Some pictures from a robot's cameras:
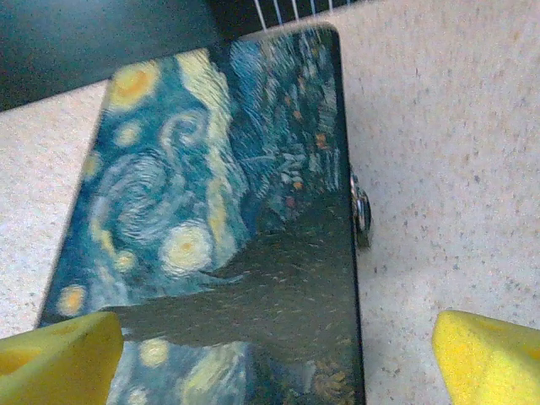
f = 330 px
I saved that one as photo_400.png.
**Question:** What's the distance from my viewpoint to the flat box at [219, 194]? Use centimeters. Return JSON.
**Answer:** {"value_cm": 18.7}

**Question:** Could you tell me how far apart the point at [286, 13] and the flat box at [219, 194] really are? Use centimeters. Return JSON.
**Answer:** {"value_cm": 25.8}

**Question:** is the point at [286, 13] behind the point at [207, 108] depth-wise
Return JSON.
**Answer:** {"value": true}

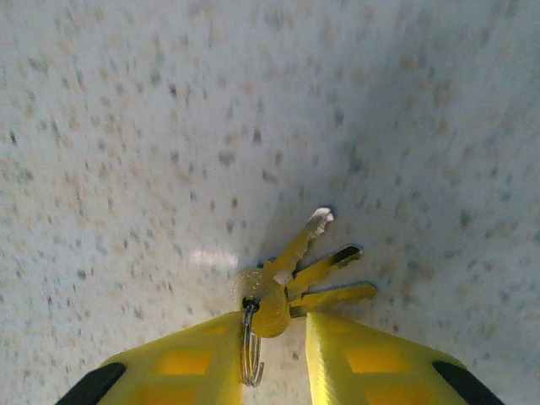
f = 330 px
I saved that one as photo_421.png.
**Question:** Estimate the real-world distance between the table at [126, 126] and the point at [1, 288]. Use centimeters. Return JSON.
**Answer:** {"value_cm": 9.5}

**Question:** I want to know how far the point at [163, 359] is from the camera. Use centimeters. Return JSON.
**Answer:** {"value_cm": 7.0}

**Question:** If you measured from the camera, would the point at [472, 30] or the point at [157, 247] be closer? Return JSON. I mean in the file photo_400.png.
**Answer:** {"value": "point at [157, 247]"}

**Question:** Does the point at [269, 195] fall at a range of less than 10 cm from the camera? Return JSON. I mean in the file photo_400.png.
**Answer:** {"value": false}

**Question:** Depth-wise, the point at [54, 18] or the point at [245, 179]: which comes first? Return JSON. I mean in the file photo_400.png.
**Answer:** {"value": "point at [245, 179]"}

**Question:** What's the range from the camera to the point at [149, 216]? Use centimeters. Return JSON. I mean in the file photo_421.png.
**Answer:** {"value_cm": 9.6}

